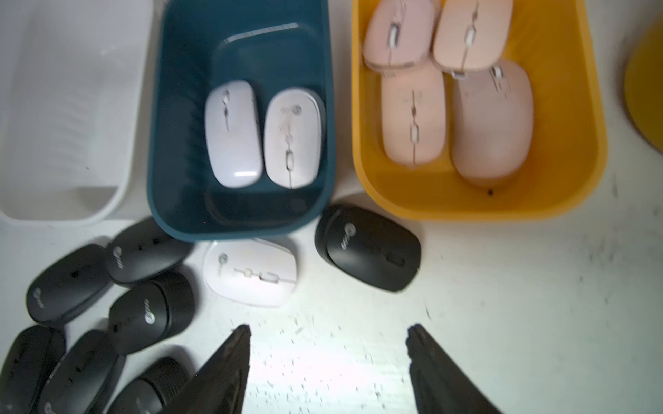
How far am I from the yellow bin at (422, 193), measured at the fingertips? -> It measures 0.168m.
How far from the tips of my gripper is the blue bin at (261, 42)? -> approx 0.304m
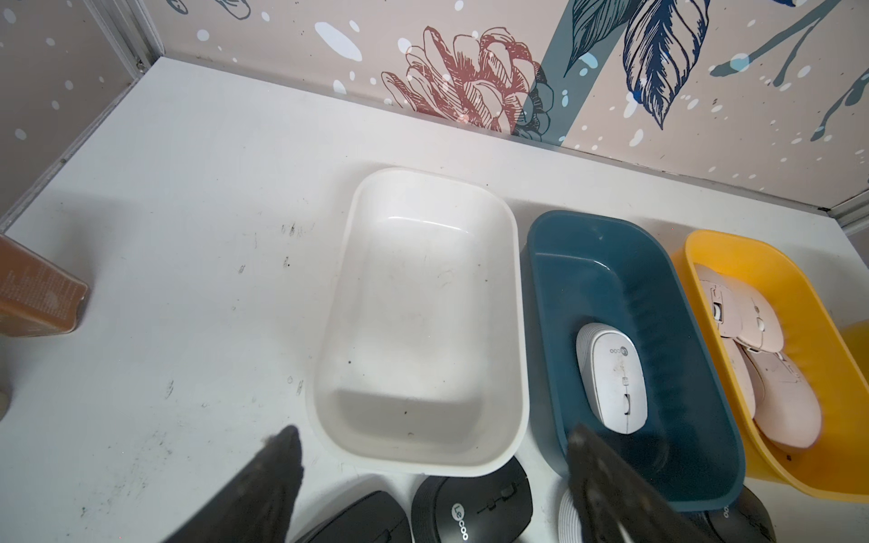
How far am I from the matte black oval mouse at (740, 523), measured at the fingertips? -> It measures 0.336m.
How far from the tips of my gripper is the white storage box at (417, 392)? -> approx 0.191m
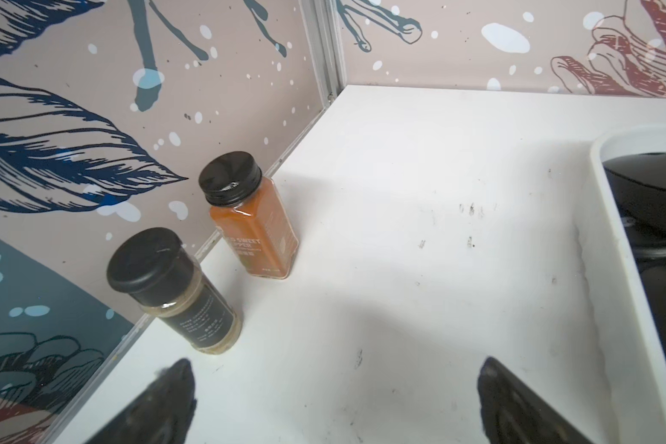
How far am I from the smooth white plastic tub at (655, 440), measured at the fingertips? -> It measures 0.138m.
